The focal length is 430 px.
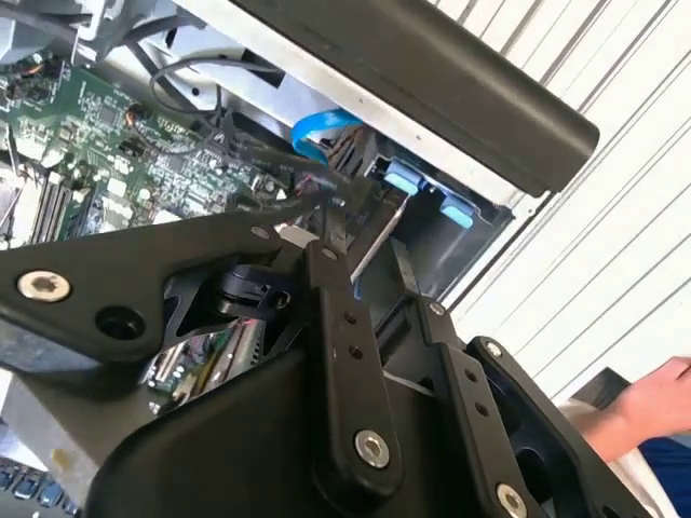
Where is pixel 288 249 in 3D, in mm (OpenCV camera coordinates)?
(-15, -2, 116)

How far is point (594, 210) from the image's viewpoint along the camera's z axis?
36.4 centimetres

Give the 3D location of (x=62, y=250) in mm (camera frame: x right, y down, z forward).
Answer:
(-48, -1, 73)

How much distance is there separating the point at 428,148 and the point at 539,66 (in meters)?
0.195

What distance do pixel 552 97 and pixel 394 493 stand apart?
0.173 meters

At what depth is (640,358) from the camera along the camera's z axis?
0.582 m

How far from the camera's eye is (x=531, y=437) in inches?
3.79

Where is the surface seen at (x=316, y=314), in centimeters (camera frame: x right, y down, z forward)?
(-0.6, 1.2, 9.3)

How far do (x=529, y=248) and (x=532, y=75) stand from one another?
5.85 inches

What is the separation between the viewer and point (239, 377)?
7.6cm

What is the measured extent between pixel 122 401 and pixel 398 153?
16.4cm

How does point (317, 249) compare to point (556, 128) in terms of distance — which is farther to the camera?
point (556, 128)

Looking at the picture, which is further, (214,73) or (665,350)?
(665,350)

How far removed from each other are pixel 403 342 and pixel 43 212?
0.356m

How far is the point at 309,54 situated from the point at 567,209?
290 millimetres

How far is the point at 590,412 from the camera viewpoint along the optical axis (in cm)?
65.7

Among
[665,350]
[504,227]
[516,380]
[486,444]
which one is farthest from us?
[665,350]

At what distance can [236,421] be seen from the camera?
67 mm

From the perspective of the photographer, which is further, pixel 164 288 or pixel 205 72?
pixel 205 72

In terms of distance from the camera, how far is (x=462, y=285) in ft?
0.718

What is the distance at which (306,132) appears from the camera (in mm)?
191

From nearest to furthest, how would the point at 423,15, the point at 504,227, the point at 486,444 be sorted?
1. the point at 486,444
2. the point at 423,15
3. the point at 504,227

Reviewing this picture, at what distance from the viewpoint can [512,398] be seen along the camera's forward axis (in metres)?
0.104
